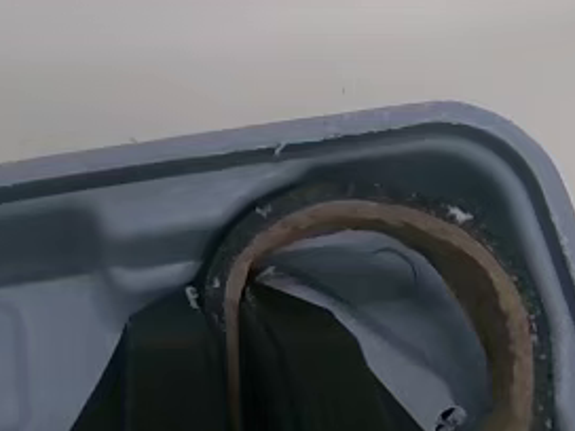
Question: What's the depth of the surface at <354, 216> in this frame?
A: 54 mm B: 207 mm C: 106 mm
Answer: C: 106 mm

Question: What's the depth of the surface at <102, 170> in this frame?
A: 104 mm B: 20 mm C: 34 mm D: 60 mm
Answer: A: 104 mm

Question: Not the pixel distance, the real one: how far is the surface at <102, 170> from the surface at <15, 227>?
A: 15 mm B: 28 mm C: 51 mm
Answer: A: 15 mm

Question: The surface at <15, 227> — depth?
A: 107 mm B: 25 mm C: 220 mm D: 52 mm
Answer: A: 107 mm

